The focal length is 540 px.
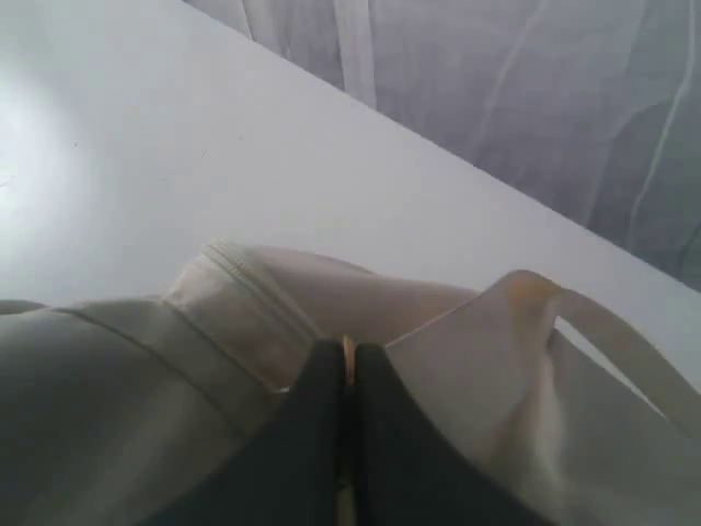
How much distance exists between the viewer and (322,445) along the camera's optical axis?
0.077 m

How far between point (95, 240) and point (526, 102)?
0.374m

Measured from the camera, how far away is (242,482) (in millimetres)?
66

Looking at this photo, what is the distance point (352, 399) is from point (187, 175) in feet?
1.237

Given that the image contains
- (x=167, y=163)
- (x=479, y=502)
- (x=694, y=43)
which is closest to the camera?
(x=479, y=502)

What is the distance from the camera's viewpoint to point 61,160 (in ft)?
1.533

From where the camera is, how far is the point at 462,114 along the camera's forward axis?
1.802ft

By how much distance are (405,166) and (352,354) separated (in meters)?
0.346

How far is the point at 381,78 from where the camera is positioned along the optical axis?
0.620 metres

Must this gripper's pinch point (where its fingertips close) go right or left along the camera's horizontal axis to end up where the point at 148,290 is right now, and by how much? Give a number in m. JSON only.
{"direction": "left", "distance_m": 0.136}

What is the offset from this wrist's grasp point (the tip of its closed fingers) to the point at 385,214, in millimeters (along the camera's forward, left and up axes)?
(284, -28, 53)

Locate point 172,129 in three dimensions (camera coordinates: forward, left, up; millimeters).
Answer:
(488, 159, 101)

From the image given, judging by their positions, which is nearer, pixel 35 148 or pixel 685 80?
pixel 685 80

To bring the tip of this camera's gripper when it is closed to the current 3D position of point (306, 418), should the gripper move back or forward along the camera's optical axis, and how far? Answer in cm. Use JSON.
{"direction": "back", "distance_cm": 3.6}

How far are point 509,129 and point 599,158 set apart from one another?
0.090 meters

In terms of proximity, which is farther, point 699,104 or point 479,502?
point 699,104

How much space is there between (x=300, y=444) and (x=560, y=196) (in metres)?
0.480

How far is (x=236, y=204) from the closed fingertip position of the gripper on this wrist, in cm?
31.7

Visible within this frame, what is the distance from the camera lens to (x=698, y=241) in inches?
16.73

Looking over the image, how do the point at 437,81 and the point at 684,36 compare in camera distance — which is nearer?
the point at 684,36

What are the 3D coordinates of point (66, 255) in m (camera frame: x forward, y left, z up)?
(0.394, 0.204, -0.010)

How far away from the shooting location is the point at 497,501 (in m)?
0.065

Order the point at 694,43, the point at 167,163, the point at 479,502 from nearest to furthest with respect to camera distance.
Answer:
the point at 479,502, the point at 694,43, the point at 167,163

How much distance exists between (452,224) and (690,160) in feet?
0.583

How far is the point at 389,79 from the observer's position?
0.611 metres

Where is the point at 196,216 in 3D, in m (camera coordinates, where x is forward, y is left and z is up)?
(0.412, 0.116, 0.019)

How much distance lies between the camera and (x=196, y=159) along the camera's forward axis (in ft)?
1.503
